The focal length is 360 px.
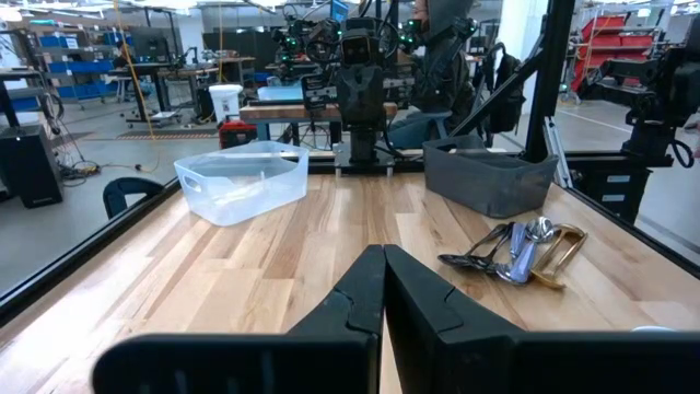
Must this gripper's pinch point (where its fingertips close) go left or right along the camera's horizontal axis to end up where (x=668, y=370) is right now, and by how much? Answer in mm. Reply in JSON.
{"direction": "right", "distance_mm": 22}

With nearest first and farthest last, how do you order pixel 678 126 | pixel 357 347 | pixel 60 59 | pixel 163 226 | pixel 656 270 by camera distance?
pixel 357 347 < pixel 656 270 < pixel 163 226 < pixel 678 126 < pixel 60 59

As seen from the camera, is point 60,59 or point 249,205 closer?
point 249,205

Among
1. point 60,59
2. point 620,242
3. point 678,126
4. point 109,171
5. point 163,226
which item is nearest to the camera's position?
point 620,242

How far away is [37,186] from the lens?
2.828 meters

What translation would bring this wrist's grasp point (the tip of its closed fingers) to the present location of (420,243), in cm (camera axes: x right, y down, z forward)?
(8.2, 4.0, 36.8)

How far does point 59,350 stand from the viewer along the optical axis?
313 mm

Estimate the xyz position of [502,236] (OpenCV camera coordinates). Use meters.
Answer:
(0.204, 0.050, 0.479)

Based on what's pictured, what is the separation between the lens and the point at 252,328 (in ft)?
1.102

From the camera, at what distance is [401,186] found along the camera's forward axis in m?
0.679

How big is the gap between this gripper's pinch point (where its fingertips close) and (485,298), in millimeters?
300

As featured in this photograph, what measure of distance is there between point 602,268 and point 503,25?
505.9cm

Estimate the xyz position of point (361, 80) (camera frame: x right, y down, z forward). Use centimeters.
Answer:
(1.5, -19.6, 58.2)

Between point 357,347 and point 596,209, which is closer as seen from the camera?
point 357,347

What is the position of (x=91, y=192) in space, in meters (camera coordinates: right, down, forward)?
(-2.349, -0.069, 3.156)

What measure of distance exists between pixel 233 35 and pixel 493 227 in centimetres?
530.4

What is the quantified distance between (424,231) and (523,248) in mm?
133

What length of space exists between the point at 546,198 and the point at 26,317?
720 millimetres

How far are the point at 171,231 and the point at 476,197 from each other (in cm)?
46.9

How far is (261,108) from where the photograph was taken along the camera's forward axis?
173.3cm

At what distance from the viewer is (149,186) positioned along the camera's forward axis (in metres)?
0.619

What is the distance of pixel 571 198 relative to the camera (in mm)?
601

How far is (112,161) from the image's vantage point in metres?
3.690

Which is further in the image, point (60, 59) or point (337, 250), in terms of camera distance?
point (60, 59)

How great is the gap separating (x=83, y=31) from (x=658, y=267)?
6.420 metres

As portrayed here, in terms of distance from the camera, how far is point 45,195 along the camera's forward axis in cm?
287.3

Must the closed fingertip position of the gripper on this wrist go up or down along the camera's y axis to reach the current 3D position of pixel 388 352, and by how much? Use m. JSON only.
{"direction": "down", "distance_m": 0.112}
